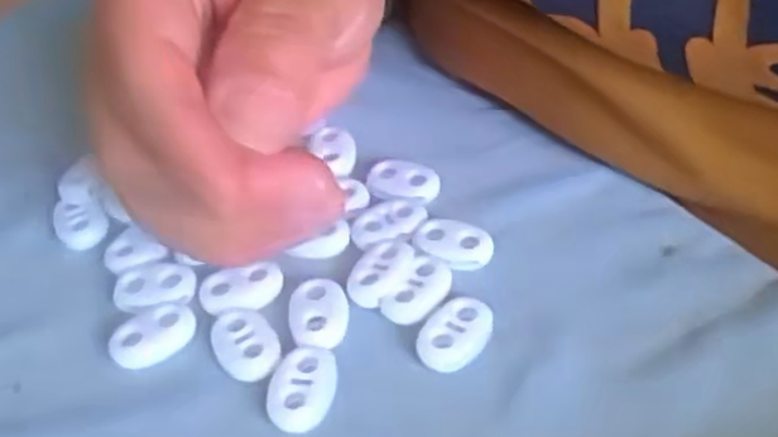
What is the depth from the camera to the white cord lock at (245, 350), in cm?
21.5
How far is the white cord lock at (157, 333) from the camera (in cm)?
22.2
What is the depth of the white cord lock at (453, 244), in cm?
23.6
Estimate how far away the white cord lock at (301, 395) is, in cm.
20.6
